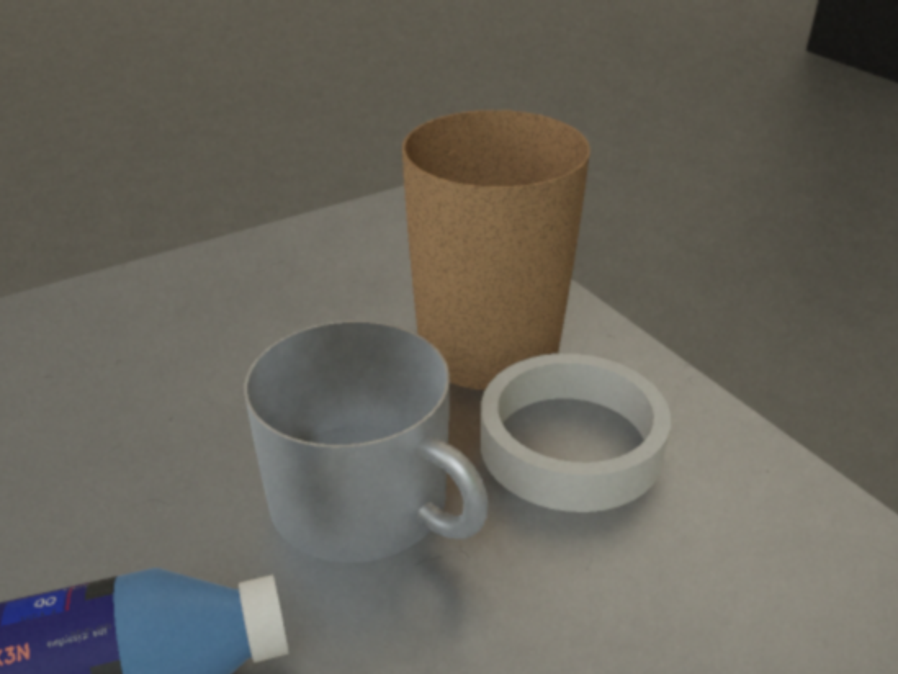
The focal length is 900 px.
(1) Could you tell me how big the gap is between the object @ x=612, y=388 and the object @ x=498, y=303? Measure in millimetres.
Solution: 6 mm.
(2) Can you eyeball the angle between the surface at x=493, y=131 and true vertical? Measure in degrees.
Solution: 1°.
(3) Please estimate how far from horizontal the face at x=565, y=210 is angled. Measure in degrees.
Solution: 88°.
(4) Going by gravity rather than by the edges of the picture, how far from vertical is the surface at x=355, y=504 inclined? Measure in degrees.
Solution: 1°.
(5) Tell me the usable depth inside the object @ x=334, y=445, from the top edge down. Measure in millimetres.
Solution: 63 mm.
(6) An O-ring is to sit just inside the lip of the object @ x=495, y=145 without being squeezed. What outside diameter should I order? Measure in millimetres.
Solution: 90 mm.
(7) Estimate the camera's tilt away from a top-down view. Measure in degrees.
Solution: 55°.
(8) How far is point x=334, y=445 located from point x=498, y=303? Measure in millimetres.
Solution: 139 mm.
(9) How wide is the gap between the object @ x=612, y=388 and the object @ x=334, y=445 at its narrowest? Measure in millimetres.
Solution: 22 mm.
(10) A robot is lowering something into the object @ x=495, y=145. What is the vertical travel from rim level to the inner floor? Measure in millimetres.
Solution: 116 mm.
